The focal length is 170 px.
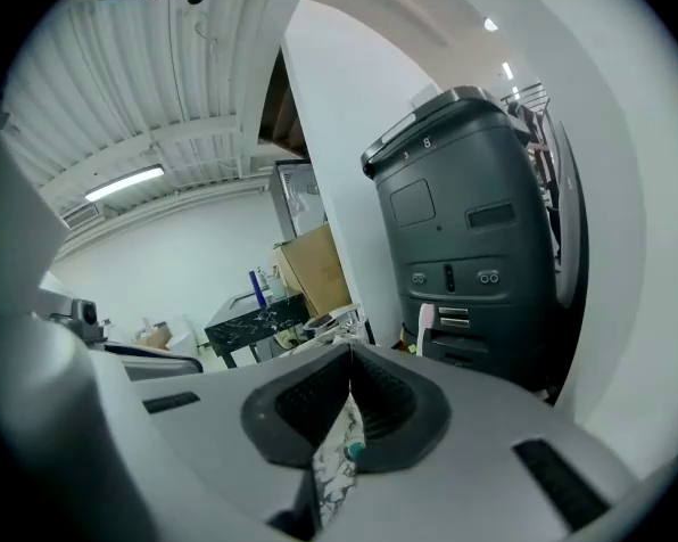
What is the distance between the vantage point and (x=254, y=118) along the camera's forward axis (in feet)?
4.575

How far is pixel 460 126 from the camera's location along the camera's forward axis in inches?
11.38

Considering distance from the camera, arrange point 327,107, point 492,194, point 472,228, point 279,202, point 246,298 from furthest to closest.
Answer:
point 279,202 → point 246,298 → point 327,107 → point 472,228 → point 492,194

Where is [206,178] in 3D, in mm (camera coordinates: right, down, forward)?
(-2449, -1628, 2452)

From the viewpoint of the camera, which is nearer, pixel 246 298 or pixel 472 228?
pixel 472 228

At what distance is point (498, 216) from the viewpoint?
1.005 feet

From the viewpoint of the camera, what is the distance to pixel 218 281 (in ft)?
9.164

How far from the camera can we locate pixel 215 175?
2.517 m

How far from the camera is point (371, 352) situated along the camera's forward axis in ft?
0.317

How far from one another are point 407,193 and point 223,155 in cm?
300.0

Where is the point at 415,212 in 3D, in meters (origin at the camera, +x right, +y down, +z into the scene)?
(0.243, -0.185, 0.492)

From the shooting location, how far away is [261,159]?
235.8 centimetres

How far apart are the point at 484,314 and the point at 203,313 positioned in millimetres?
3679

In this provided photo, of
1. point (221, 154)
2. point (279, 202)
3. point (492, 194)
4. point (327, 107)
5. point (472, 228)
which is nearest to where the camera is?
point (492, 194)

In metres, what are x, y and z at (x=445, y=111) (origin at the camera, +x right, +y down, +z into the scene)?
(0.260, -0.396, 0.275)

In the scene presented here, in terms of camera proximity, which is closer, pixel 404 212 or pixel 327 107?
pixel 404 212

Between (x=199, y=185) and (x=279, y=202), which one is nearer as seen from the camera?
(x=279, y=202)

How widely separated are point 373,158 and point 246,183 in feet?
9.893

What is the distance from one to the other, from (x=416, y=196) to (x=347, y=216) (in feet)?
1.189

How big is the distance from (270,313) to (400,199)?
76.1 centimetres

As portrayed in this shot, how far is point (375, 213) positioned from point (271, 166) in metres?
2.636

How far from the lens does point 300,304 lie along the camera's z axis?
0.882m

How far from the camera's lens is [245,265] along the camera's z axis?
3.008 meters
